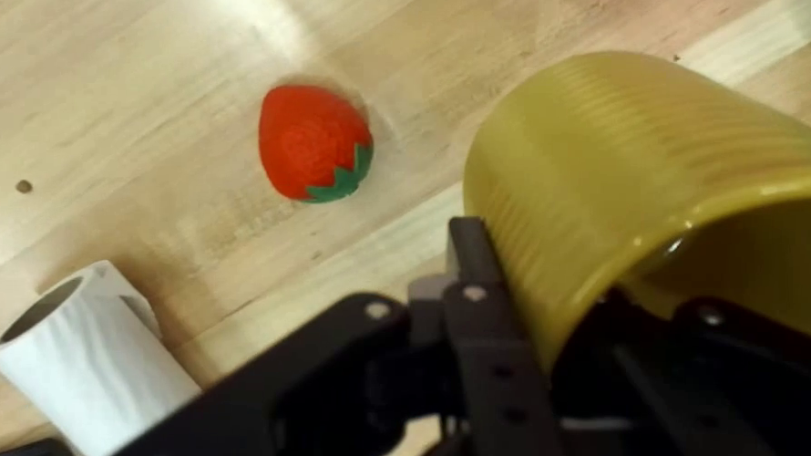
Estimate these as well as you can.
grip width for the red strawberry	0.04 m
